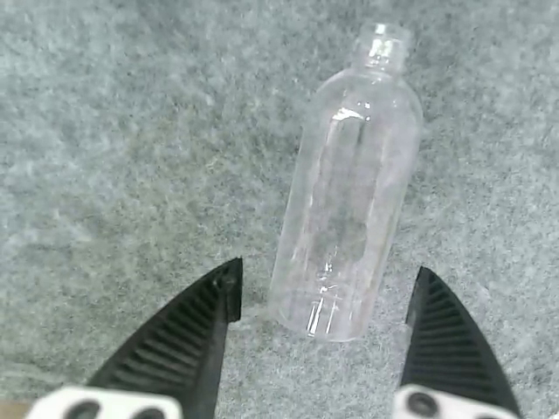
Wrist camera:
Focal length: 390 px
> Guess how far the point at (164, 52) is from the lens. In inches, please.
around 6 inches
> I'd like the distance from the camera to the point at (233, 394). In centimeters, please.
around 19 centimeters
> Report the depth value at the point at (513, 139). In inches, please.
around 7 inches
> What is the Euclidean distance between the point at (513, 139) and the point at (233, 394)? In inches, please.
around 7 inches
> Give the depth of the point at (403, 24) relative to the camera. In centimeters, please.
around 16 centimeters
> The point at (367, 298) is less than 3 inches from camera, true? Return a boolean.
false
